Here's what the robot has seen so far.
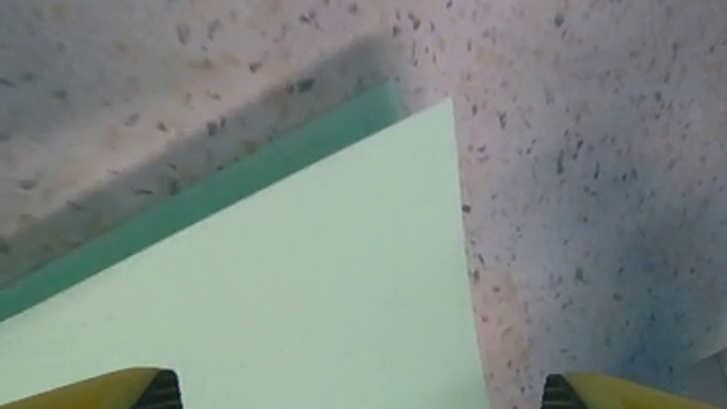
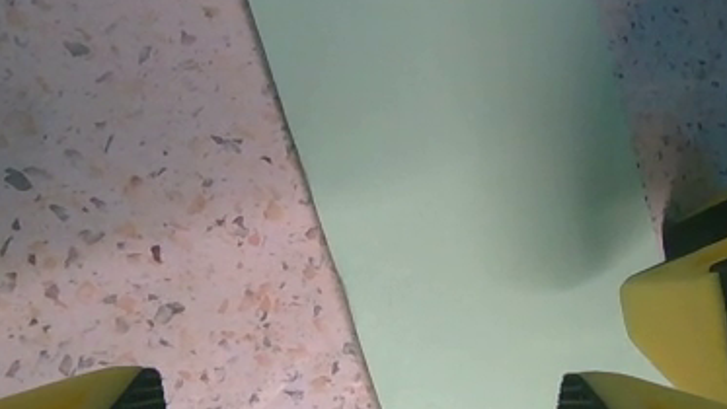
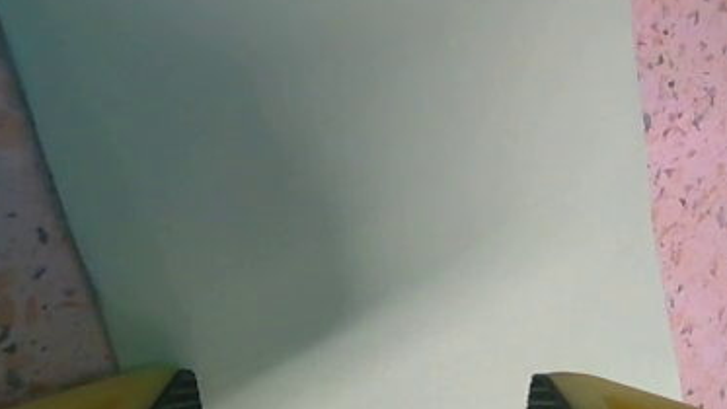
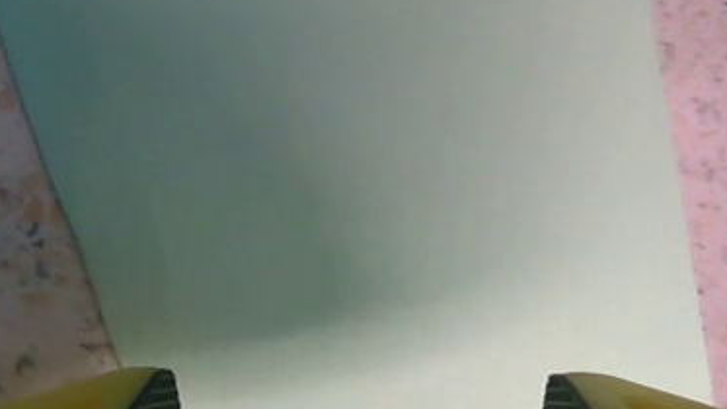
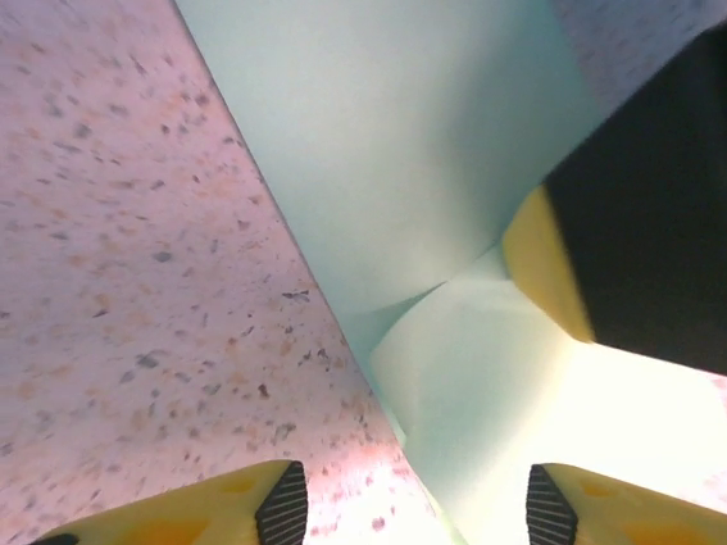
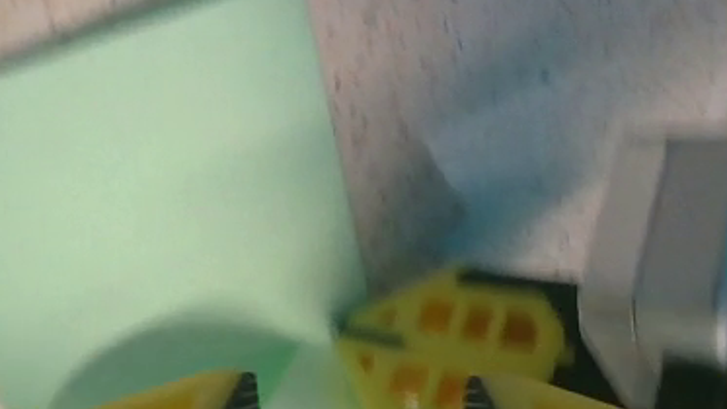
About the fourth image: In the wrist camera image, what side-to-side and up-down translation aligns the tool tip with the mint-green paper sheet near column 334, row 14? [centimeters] left 0.4, then up 3.7
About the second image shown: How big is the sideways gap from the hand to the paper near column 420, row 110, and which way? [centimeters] right 1.3
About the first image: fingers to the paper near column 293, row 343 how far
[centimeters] 5.7
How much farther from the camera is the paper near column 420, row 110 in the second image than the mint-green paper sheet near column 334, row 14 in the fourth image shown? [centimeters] 6.5
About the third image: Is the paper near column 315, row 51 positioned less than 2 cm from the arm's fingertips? no
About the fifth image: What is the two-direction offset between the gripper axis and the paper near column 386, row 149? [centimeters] left 0.9, then up 4.8
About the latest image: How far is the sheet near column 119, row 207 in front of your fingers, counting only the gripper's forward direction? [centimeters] 7.2
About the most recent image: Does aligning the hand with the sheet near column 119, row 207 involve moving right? no
